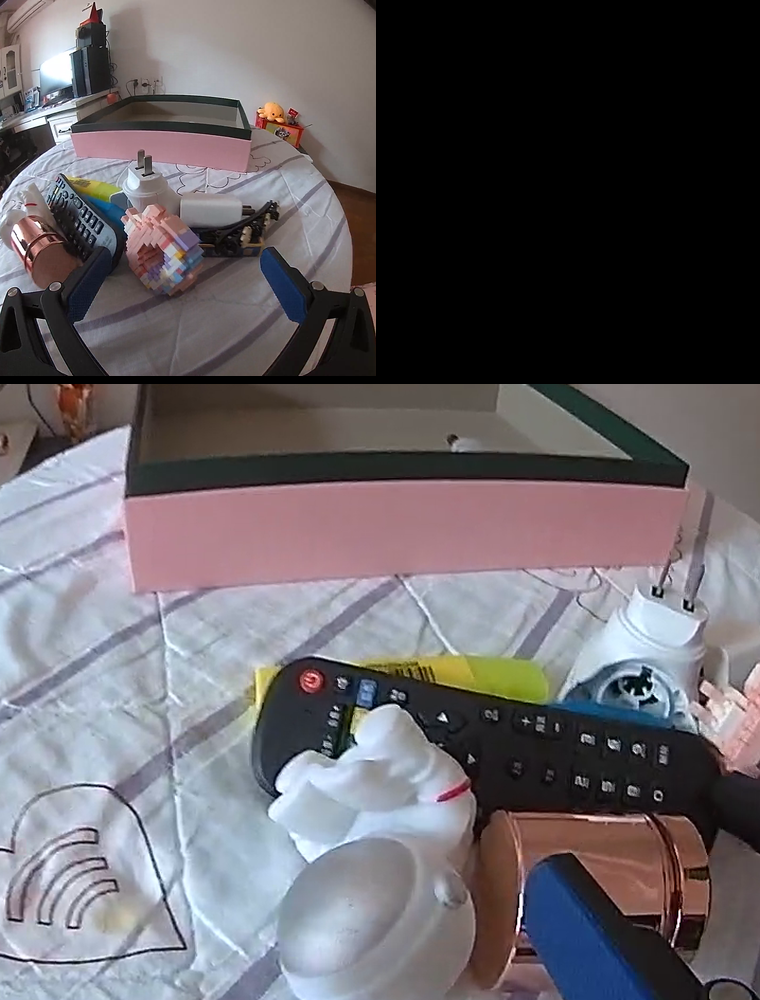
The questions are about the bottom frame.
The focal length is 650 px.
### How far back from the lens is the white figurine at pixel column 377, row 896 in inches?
5.1

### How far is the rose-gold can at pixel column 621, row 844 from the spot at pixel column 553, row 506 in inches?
7.7

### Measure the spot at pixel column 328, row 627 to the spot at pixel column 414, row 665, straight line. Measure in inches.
1.9

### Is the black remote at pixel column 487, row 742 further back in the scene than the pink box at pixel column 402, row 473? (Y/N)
N

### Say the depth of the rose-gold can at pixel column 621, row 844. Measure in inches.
5.7

